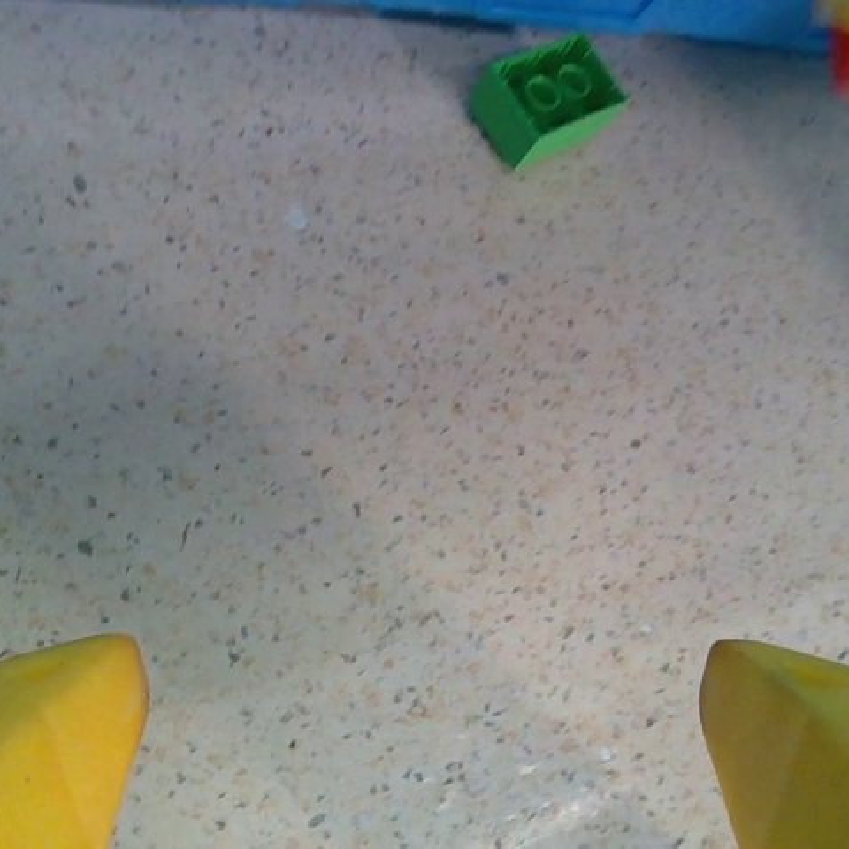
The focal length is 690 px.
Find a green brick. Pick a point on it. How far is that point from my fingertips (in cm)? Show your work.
Where the fingertips would meet: at (421, 676), depth ≈ 9.3 cm
Green brick: at (547, 98), depth ≈ 24.5 cm
Forward = object depth - fingertip depth = 24.5 - 9.3 = 15.2 cm
Right of the fingertips ≈ 4.7 cm
Down from the fingertips ≈ -15.1 cm
Total distance = √(forward² + right² + down²) = √(15.2² + 4.7² + (-15.1)²) = 21.9 cm
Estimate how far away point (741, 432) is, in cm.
26.0
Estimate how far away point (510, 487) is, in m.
0.22
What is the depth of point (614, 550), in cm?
22.8
